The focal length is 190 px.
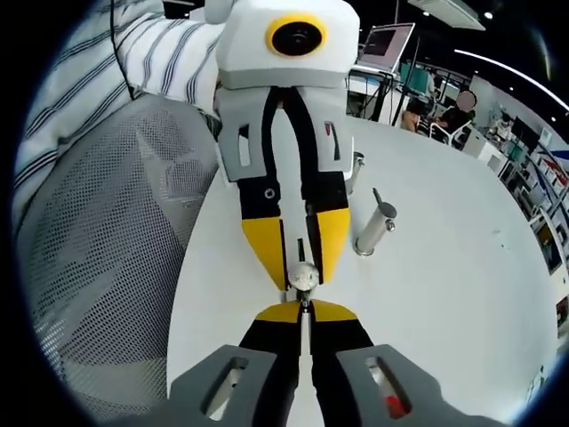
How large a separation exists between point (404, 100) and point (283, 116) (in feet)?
6.144

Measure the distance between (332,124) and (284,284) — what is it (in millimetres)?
102

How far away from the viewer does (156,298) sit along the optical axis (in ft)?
0.510

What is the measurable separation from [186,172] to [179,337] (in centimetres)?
22.2

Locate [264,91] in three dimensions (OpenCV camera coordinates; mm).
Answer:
(-19, -77, 95)

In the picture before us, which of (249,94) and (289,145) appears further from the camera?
(289,145)

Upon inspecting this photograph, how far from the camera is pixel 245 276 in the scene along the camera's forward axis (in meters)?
0.171

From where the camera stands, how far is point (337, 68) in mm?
81

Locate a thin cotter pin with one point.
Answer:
[304, 310]

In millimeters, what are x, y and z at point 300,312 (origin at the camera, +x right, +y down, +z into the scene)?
(2, 52, 94)

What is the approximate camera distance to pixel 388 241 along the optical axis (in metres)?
0.213

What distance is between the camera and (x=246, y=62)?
0.228ft

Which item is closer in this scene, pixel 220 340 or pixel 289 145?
pixel 220 340

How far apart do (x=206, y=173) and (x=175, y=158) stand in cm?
6.1

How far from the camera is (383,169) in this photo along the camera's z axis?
0.322 meters

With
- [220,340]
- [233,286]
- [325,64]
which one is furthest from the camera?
[233,286]

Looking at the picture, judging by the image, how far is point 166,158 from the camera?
210 millimetres

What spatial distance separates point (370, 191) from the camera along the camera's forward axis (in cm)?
27.2
